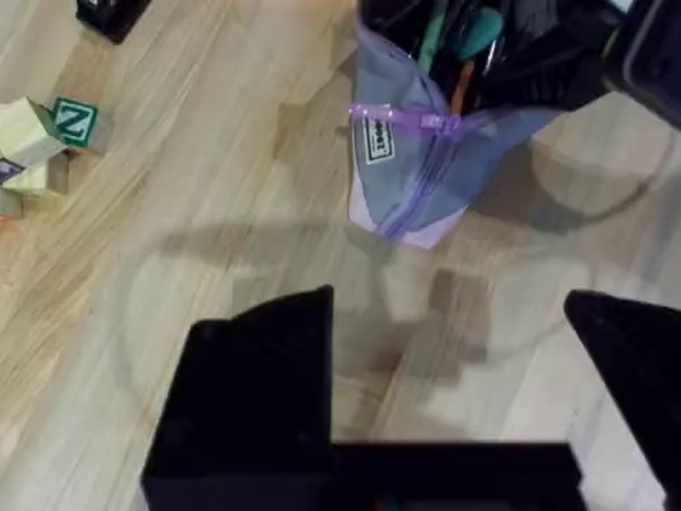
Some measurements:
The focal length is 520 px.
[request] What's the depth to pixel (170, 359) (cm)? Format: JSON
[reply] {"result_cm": 37.5}
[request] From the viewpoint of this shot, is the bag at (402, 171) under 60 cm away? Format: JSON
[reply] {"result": true}
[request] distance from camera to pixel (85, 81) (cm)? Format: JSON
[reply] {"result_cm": 38.5}
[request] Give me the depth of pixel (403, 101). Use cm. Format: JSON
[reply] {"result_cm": 33.1}
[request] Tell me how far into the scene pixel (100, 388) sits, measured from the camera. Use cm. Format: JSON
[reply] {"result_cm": 37.0}
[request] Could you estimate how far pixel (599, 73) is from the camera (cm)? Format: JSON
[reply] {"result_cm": 27.5}
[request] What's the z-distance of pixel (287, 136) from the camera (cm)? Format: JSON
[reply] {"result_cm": 39.3}
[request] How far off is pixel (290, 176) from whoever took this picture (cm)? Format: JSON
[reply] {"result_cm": 39.1}
